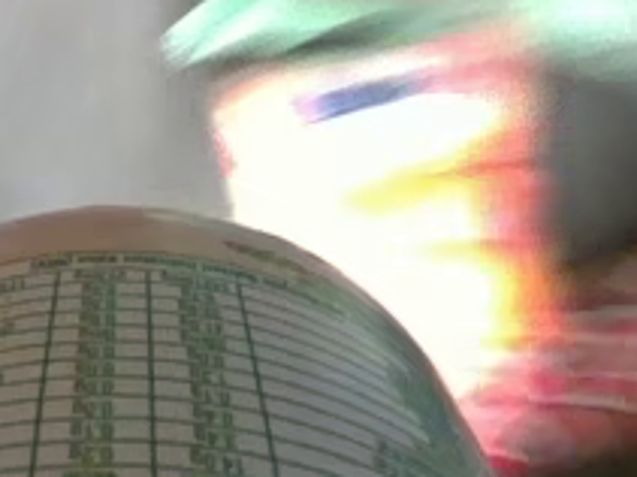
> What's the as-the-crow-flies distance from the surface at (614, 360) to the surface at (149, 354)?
roughly 7.5 inches
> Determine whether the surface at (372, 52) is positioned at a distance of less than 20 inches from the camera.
Yes.
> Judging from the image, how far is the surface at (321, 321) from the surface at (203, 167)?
Straight line: 5.8 inches.
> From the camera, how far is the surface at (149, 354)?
I'd say 2.6 inches.
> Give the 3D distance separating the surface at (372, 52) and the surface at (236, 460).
Around 5.7 inches.
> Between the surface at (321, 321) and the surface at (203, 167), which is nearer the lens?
The surface at (321, 321) is closer.
